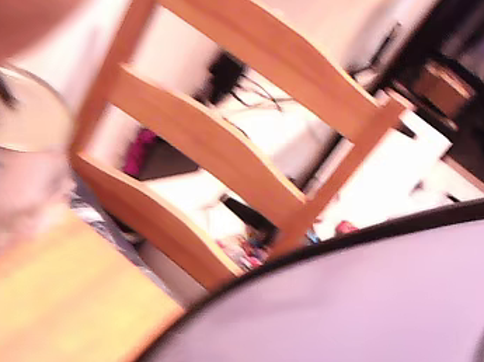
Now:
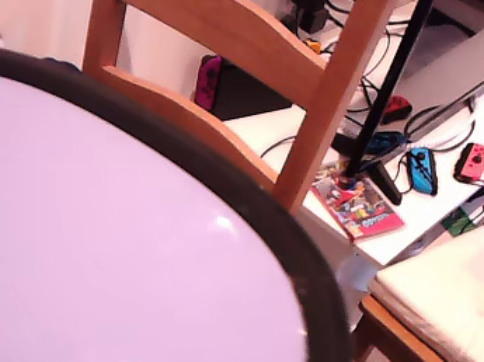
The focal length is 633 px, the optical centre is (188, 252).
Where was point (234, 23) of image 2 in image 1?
[223, 146]
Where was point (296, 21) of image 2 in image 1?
[209, 97]
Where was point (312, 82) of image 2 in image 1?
[288, 207]
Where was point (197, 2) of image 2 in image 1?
[188, 121]
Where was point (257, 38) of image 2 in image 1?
[243, 163]
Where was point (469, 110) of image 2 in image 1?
hidden
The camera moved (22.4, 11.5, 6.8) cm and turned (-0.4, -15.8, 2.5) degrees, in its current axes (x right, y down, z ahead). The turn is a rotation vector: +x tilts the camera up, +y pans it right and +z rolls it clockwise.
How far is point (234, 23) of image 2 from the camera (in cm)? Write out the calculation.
In image 1: (223, 146)
Lens distortion: small
Corrected for the turn = (223, 146) rotated by (0.4, 15.8, -2.5) degrees = (400, 130)
Parallax in x = 400 - 234 = 166 px
Pixels from centre = 400 - 188 = 212 px
Depth = (focal length * move right - pixels from centre * move ahead) / parallax = (633 * 22.4 - 212 * 6.8) / 166 = (14179.2 - 1441.6) / 166 = 12737.6 / 166 = 76.7 cm
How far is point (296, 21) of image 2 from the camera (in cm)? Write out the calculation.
In image 1: (209, 97)
Lens distortion: small
Corrected for the turn = (209, 97) rotated by (0.4, 15.8, -2.5) degrees = (383, 80)
Parallax in x = 383 - 296 = 87 px
Pixels from centre = 383 - 188 = 195 px
Depth = (focal length * move right - pixels from centre * move ahead) / parallax = (633 * 22.4 - 195 * 6.8) / 87 = (14179.2 - 1326) / 87 = 12853.2 / 87 = 147.7 cm
